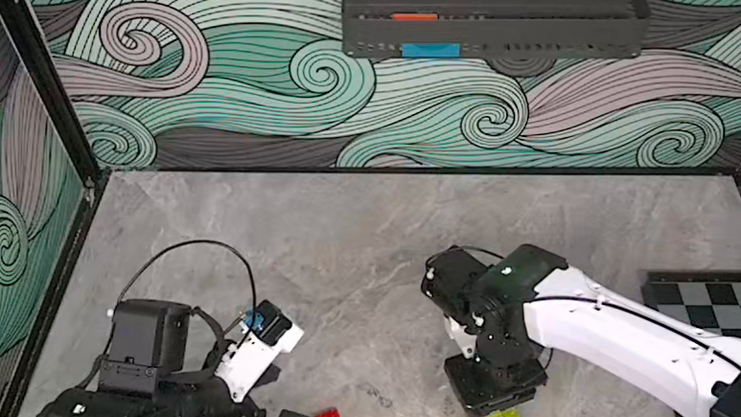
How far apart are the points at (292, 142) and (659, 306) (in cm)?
65.5
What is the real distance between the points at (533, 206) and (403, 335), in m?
0.34
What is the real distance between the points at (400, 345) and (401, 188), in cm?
31.6
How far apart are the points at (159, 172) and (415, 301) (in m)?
0.54
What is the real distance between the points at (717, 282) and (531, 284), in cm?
55.3
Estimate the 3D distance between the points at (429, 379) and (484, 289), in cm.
37.2
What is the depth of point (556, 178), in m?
1.26
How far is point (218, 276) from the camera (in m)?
1.10
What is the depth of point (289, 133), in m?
1.23
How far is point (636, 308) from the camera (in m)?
0.57
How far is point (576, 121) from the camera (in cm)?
120.1
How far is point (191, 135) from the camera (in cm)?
121.5
